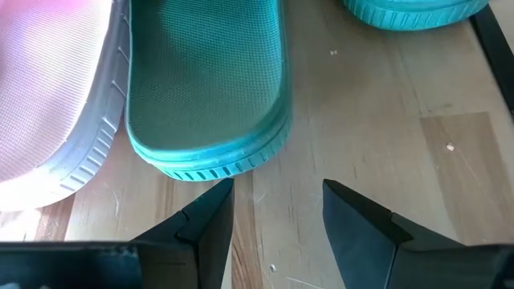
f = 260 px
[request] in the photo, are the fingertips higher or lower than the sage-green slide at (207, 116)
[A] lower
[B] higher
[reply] A
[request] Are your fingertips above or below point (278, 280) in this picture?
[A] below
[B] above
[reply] B
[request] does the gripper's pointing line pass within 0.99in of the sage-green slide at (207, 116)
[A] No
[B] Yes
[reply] A
